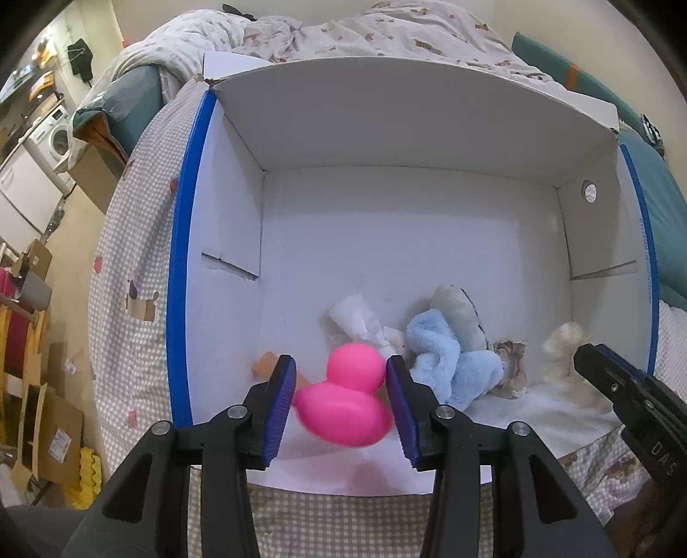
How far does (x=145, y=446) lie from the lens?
2.08 inches

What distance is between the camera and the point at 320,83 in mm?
128

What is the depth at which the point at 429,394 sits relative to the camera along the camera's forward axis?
0.09 metres

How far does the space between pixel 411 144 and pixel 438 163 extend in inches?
1.57

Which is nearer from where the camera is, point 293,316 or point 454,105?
point 454,105

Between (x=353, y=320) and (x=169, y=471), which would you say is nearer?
(x=169, y=471)

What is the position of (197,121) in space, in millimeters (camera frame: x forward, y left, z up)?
(114, 84, 100)

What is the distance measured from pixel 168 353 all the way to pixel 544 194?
1.158 ft

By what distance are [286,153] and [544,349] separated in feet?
1.01

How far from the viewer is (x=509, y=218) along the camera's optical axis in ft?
0.70

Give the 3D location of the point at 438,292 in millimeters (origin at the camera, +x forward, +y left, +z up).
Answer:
(186, -72, -1)

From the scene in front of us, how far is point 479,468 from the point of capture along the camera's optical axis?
0.05 m

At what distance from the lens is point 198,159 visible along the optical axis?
11.9 centimetres

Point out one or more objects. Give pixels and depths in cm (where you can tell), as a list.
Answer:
- rumpled duvet (343, 34)
- light blue plush (446, 356): 14.5 cm
- washing machine (51, 137)
- beige scrunchie (510, 368): 19.7 cm
- grey-blue cushion toy (459, 313): 17.2 cm
- pink rubber duck (348, 407): 9.7 cm

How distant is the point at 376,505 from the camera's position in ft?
0.54

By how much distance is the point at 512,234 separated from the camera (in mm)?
213

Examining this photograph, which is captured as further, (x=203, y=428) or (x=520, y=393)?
(x=520, y=393)

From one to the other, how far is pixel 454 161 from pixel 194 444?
26.8 centimetres
